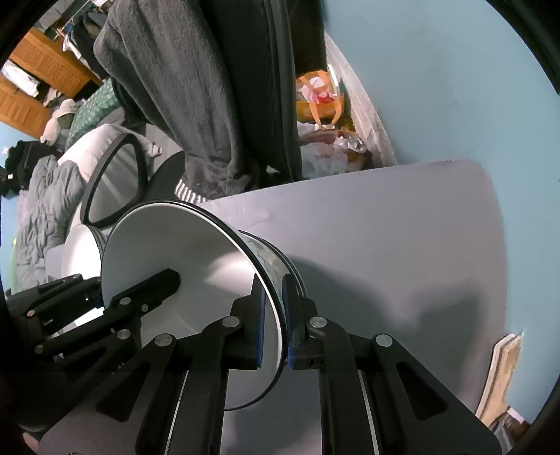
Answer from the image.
[INFO] depth of point (412, 219): 177 mm
[INFO] more distant of point (116, 337) / point (193, 288): Point (193, 288)
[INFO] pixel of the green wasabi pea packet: No green wasabi pea packet in view
